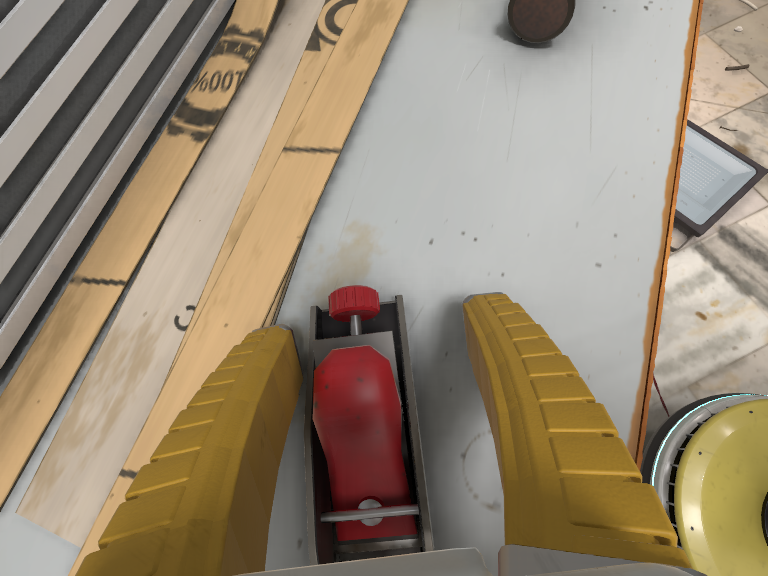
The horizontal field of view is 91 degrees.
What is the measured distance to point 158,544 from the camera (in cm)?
6.5

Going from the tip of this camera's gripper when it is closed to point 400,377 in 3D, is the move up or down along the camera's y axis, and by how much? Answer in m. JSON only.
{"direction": "down", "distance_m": 0.020}

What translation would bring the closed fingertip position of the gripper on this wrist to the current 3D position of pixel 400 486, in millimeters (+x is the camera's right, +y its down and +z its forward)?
(8, 59, -11)

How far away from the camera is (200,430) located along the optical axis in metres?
0.096

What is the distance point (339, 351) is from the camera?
15.6cm

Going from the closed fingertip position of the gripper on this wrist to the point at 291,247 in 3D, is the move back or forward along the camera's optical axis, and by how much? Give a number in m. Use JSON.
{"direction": "forward", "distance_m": 0.050}

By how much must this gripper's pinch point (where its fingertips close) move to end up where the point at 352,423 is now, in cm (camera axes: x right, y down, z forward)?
(-1.1, 2.9, -1.9)

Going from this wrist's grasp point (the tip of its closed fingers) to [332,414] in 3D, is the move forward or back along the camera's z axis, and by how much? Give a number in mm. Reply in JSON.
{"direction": "back", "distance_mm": 19}

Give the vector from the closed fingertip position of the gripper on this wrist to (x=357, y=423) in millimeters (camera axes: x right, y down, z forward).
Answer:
(-9, 29, -19)

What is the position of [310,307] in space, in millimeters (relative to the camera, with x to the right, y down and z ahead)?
(-38, 10, 194)

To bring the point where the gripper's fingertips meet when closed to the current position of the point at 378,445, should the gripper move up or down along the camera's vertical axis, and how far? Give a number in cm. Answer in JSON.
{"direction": "down", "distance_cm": 3.9}

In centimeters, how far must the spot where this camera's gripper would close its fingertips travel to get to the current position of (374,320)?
3.0

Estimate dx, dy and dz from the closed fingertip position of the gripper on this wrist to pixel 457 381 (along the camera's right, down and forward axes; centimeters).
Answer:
(3.8, 2.3, 2.1)

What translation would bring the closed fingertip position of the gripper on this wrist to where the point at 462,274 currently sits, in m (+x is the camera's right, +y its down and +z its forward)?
(0.045, -0.031, 0.039)

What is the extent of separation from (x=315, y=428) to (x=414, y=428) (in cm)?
4.3

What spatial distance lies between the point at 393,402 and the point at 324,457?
0.048 m

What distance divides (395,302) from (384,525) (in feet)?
0.335

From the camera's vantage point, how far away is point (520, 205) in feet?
0.709

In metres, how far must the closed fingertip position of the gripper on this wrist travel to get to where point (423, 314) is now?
0.042

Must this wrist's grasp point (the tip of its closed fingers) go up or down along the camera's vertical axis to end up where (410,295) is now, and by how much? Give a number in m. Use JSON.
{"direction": "up", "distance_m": 0.020}
